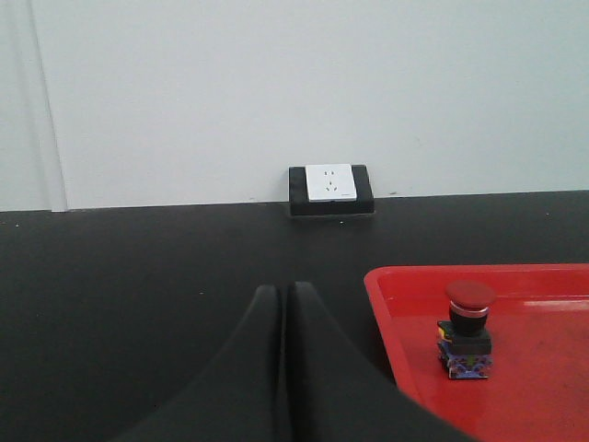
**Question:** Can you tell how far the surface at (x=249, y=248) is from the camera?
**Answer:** 66.9 cm

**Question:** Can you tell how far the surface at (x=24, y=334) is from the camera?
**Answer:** 47.4 cm

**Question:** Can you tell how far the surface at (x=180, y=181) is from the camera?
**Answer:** 86.0 cm

